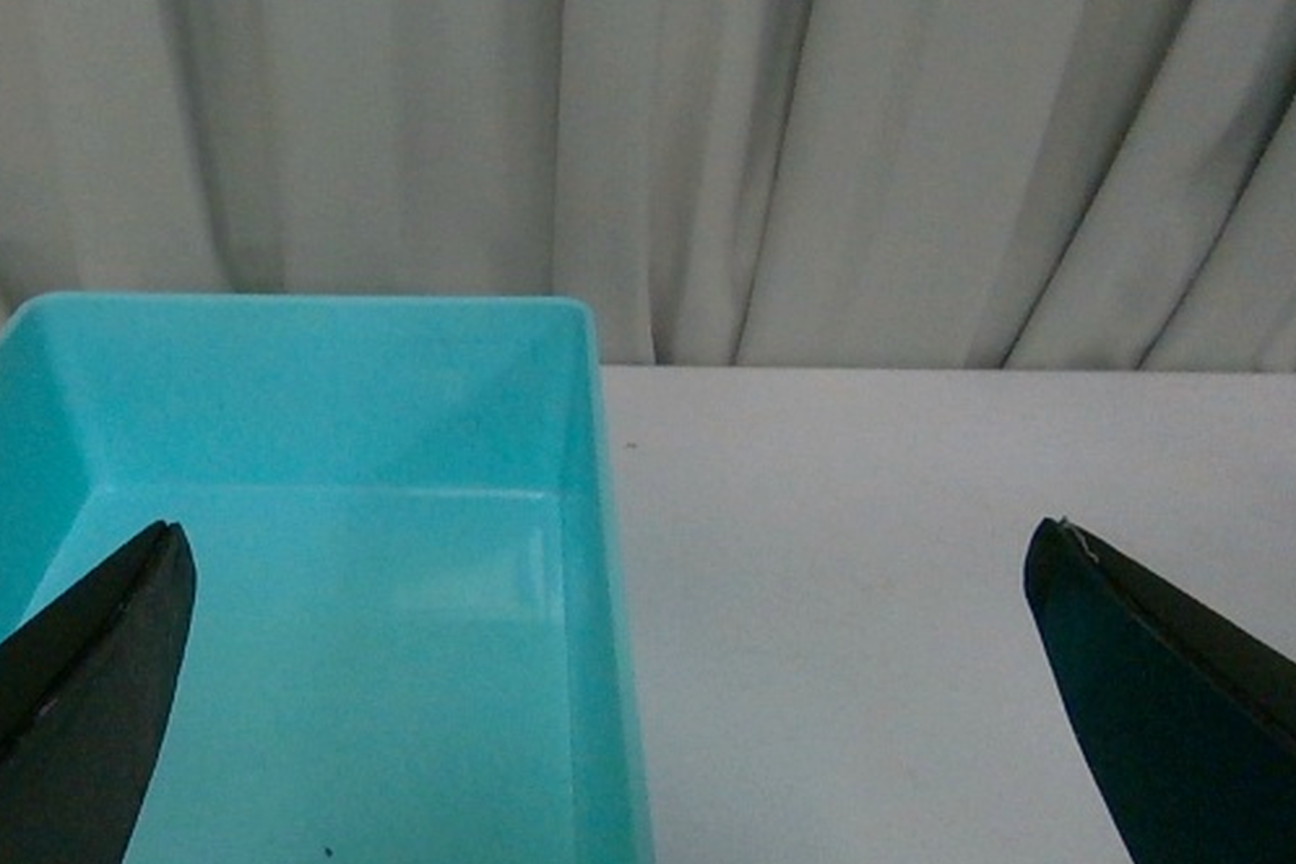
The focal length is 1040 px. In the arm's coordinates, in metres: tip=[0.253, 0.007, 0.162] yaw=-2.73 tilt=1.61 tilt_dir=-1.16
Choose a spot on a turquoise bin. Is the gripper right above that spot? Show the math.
Turquoise bin: at (594, 482)
Where the gripper would land: below the picture
Error right in the picture: about 0.025 m
Error up in the picture: about 0.200 m
Picture right, in the arm's axes = (cos(yaw), sin(yaw)) = (cos(-2.73), sin(-2.73)) = (-0.916, -0.400)
Picture up, in the arm's axes = (-sin(yaw), cos(yaw)) = (0.400, -0.916)
Move = error right * picture right + error up * picture up = 0.025 * (-0.916, -0.400) + 0.200 * (0.400, -0.916) = (0.057, -0.193) m
Goal = tip + move = (0.253, 0.007) + (0.057, -0.193) = (0.310, -0.186) m
Distance to move = sqrt(0.057^2 + (-0.193)^2) = 0.201 m
Lined up (within 0.02 m)? 0.201 >= 0.02, so no
